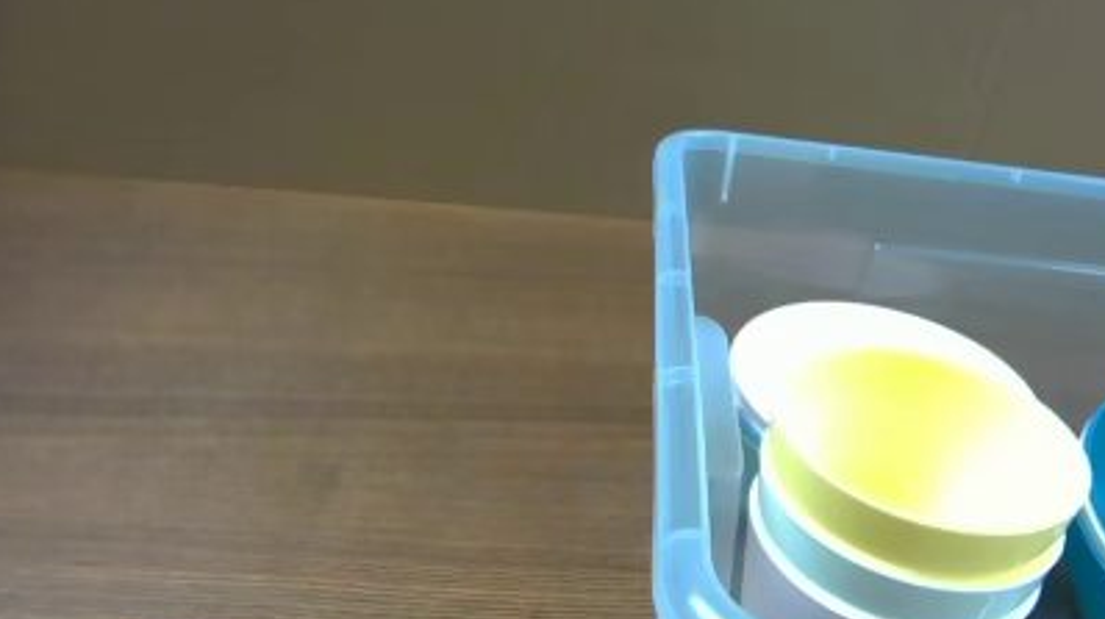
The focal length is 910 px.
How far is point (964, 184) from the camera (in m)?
0.373
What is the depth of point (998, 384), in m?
0.238
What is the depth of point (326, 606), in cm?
31.0
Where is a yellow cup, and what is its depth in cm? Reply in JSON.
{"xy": [934, 464], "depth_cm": 22.4}
